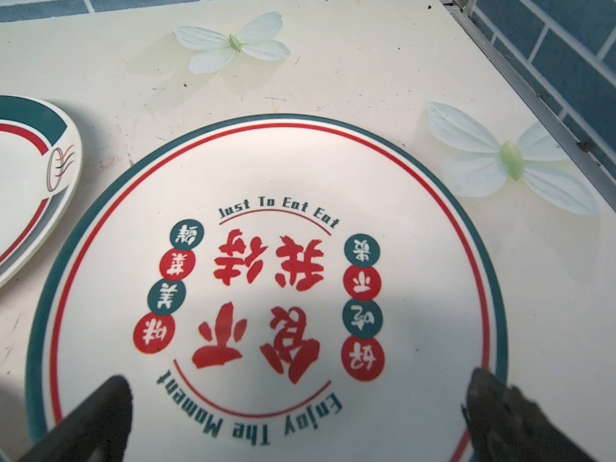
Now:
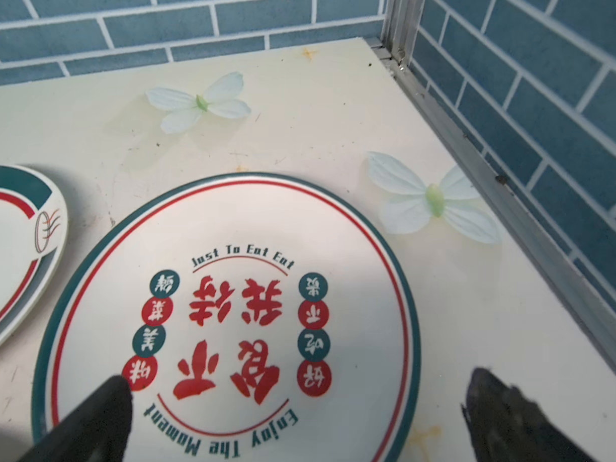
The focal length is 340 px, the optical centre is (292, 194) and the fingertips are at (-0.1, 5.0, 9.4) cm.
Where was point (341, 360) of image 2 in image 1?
[397, 340]
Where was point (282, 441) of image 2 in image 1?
[323, 431]
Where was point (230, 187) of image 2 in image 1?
[264, 130]
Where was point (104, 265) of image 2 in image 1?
[117, 209]
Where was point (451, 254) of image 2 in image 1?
[534, 224]
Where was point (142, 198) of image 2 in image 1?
[165, 140]
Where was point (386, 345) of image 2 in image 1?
[458, 325]
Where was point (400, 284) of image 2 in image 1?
[476, 251]
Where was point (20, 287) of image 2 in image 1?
[27, 227]
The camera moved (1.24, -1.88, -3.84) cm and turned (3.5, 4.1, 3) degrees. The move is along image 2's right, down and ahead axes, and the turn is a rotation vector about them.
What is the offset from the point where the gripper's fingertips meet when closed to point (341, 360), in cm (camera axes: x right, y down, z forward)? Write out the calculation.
Same point in image 1: (397, 340)
Lens distortion: small
With the camera's turn undone = (397, 340) rotated by (-3.5, -4.1, -3) degrees = (381, 357)
Parallax in x = 381 − 341 = 40 px
Pixels from centre = 381 − 292 = 89 px
Depth = (focal length × move right − pixels from centre × move ahead) / parallax = (340 × 1.24 − 89 × (-3.84)) / 40 = (421.6 − (-341.76)) / 40 = 763.36 / 40 = 19.1 cm
Right of the camera ≈ 2.7 cm
Down from the camera ≈ 8.7 cm
From the fingertips = (right, down, depth) − fingertips = (2.7, 8.7, 19.1) − (-0.1, 5.0, 9.4) = (2.8, 3.7, 9.7) cm
Would closing now pinch that exact spot? no
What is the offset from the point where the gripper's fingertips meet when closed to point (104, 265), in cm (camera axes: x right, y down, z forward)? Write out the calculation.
Same point in image 1: (117, 209)
Lens distortion: small, but non-square pixels can throw off triangulation
Depth ≈ 22.0 cm
Right of the camera ≈ -12.2 cm
Down from the camera ≈ 4.3 cm
From the fingertips = (right, down, depth) − fingertips = (-12.2, 4.3, 22.0) − (-0.1, 5.0, 9.4) = (-12.1, -0.7, 12.6) cm
Would closing now pinch that exact spot? no
